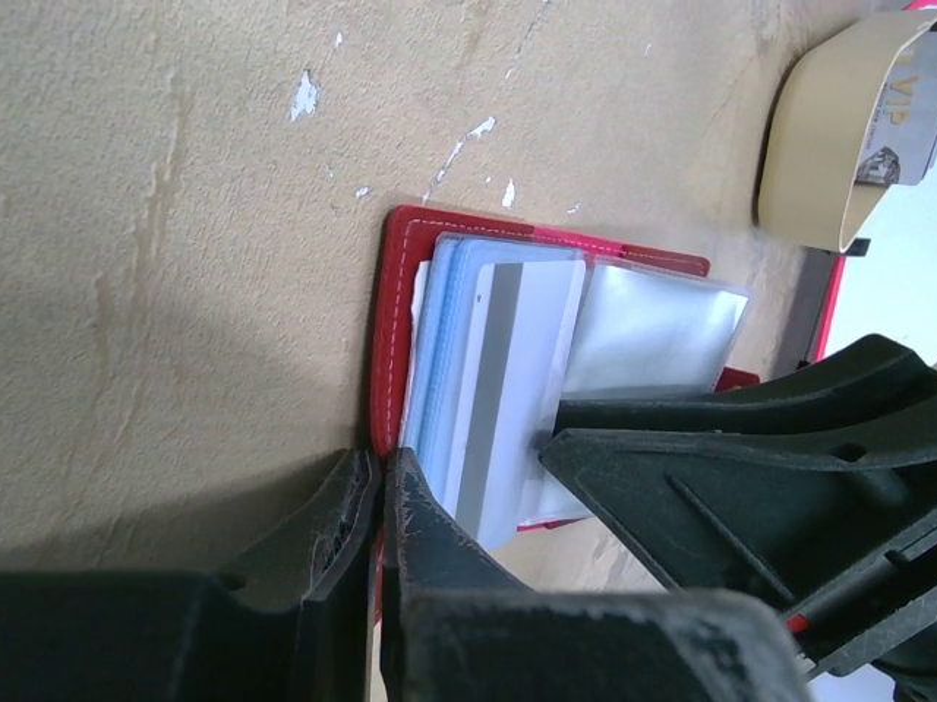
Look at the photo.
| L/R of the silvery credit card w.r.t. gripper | Right |
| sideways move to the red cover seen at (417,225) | 0.8 centimeters right |
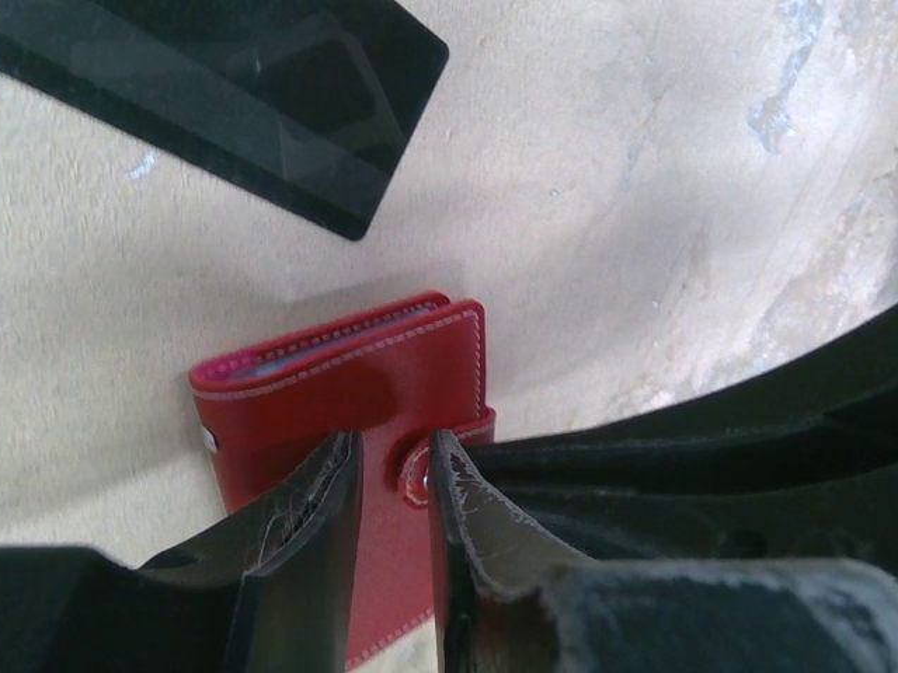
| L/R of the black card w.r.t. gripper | Left |
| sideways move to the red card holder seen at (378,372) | 0.4 centimeters left |
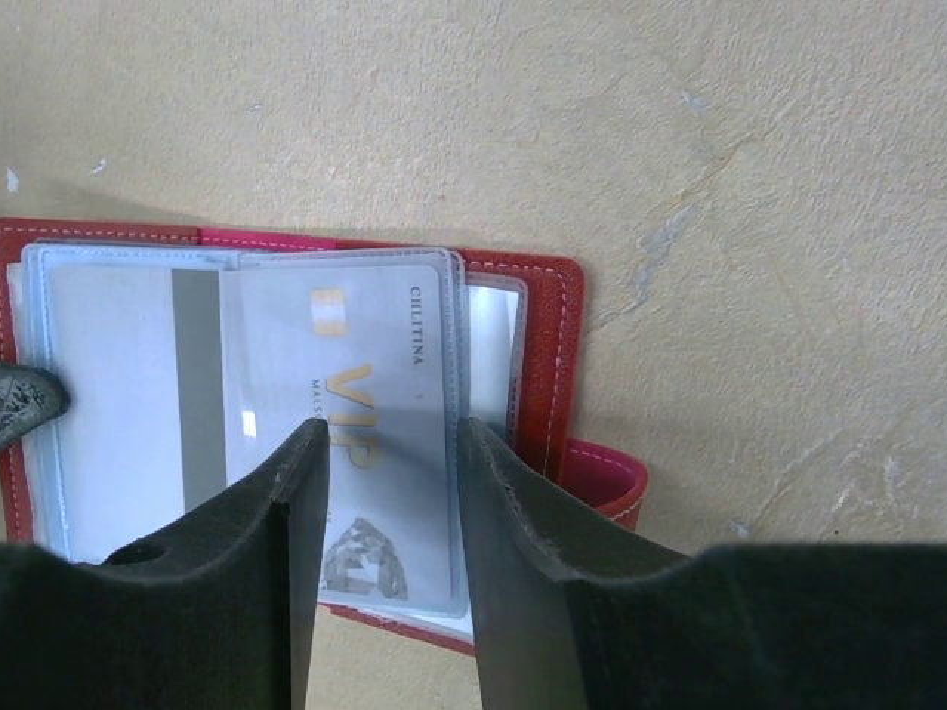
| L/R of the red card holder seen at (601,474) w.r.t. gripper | Right |
